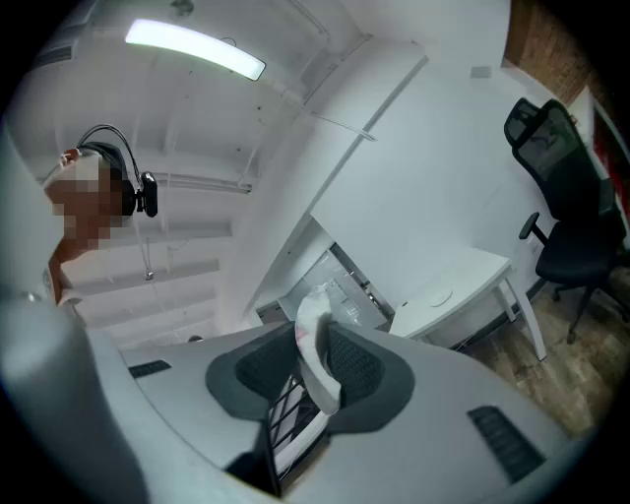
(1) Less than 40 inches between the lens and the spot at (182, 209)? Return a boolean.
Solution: false
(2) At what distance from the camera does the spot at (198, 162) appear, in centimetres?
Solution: It's 163.2 centimetres away.
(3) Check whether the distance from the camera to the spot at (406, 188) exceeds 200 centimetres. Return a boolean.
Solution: false
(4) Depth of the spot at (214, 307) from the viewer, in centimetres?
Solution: About 537.6 centimetres from the camera.
